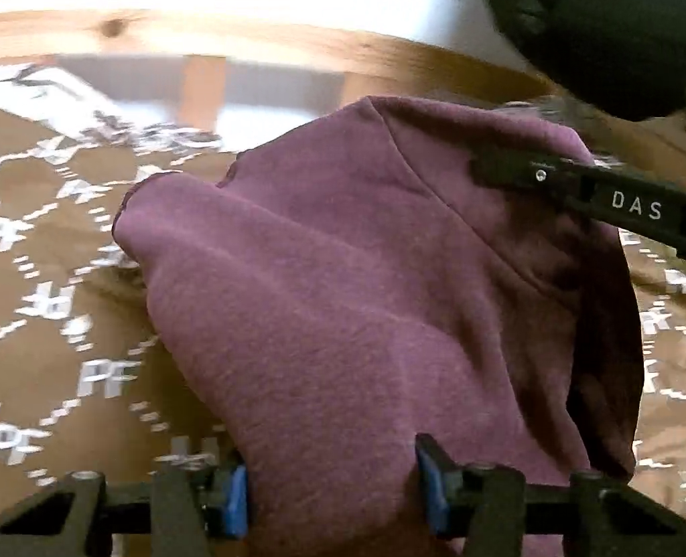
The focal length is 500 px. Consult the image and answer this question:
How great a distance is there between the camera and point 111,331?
29.1 centimetres

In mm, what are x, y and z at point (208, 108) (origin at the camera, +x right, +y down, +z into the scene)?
(-149, -192, 523)

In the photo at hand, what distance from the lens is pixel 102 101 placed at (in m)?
0.468

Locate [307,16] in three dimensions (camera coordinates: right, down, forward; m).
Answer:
(-0.043, -0.327, 0.558)

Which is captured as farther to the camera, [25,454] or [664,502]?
[664,502]

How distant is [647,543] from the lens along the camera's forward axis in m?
0.059

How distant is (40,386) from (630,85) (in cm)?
54.1

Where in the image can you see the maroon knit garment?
(367, 289)

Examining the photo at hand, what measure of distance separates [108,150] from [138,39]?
0.140 meters

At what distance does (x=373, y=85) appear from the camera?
22.74 inches

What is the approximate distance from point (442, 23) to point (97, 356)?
0.607 m

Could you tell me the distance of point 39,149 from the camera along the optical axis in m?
0.363

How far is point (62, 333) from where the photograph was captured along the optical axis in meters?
0.280

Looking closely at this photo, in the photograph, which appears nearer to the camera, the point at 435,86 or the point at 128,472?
the point at 128,472

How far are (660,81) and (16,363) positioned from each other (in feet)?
1.874

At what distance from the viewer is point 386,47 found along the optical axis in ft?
1.817

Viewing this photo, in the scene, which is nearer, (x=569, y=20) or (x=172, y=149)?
(x=569, y=20)

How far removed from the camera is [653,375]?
13.56 inches
